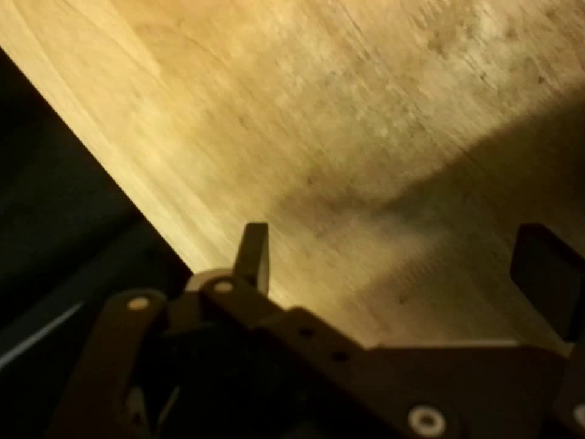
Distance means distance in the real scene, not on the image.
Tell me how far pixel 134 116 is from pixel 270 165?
0.08 meters

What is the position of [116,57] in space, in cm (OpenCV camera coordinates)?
(-8.5, -7.9, 22.3)

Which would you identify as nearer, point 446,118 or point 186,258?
point 446,118

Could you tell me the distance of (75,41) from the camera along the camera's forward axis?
23.0cm

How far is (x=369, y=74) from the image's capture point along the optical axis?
17.5 centimetres

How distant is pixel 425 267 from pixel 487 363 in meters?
0.11

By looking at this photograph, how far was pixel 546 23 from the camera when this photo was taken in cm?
14.5

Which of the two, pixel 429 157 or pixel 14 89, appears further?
pixel 14 89

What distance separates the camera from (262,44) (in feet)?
0.62

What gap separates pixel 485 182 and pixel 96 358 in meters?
0.15

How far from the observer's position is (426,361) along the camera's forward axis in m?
0.09

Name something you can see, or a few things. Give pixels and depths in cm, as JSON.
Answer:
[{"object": "desk", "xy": [352, 122], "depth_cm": 18.5}]

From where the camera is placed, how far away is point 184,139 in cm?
22.4

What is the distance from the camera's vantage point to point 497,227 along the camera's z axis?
17.7 cm

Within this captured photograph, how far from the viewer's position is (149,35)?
0.21m

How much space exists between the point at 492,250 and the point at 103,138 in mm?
204

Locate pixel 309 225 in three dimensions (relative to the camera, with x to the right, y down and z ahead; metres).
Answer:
(0.008, 0.003, 0.213)

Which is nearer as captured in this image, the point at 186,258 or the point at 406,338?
the point at 406,338
